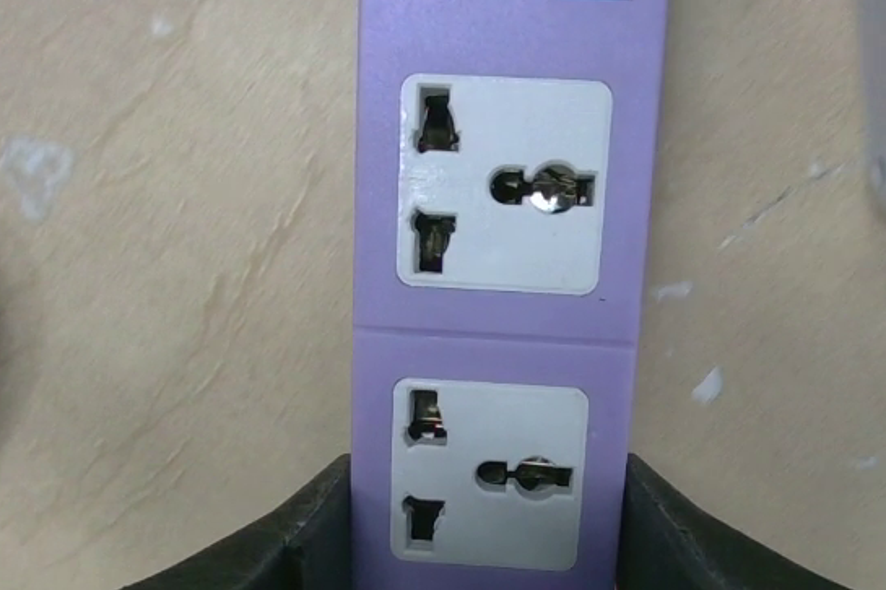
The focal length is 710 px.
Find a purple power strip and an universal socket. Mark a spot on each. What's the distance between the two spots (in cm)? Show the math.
Purple power strip: pixel (433, 332), depth ≈ 11.6 cm
Universal socket: pixel (504, 140), depth ≈ 10.9 cm
Gap across the image ≈ 3.1 cm
Depth gap = 11.6 - 10.9 = 0.7 cm
Total distance = √(gap across the image² + depth gap²) = √(3.1² + 0.7²) = 3.2 cm
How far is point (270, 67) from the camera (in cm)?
14.3
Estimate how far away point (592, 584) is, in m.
0.124
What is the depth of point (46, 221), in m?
0.153
